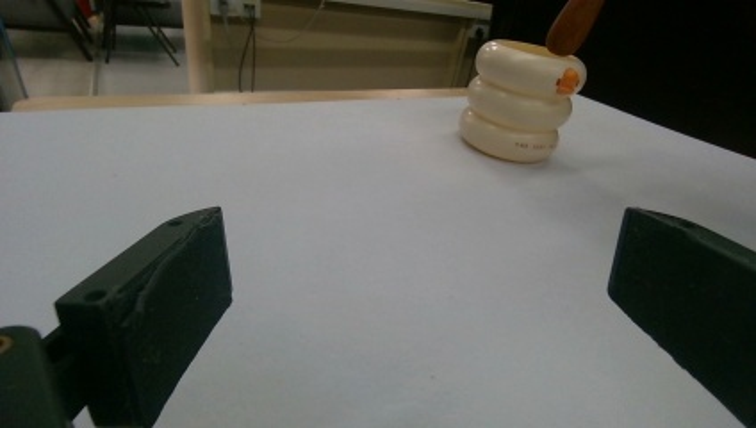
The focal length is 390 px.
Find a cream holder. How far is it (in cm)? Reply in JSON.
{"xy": [526, 84], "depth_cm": 34.2}
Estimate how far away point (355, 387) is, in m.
0.158
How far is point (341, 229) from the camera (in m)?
0.249
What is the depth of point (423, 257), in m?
0.237
